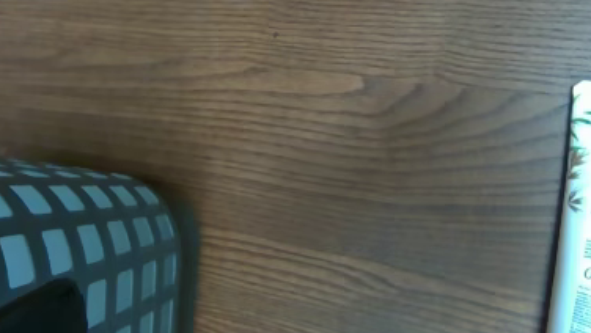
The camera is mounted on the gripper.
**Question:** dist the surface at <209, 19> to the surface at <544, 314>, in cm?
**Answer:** Roughly 30.6 centimetres.

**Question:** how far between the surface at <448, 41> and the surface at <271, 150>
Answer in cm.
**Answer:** Roughly 14.4 centimetres.

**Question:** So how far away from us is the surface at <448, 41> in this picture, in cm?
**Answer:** Roughly 31.4 centimetres.

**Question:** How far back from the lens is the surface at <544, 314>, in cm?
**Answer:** Roughly 30.1 centimetres.

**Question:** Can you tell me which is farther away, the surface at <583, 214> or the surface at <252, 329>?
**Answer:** The surface at <252, 329>.

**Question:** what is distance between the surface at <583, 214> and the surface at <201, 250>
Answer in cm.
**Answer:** Roughly 26.5 centimetres.

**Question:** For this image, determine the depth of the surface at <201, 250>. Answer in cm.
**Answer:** Roughly 39.9 centimetres.

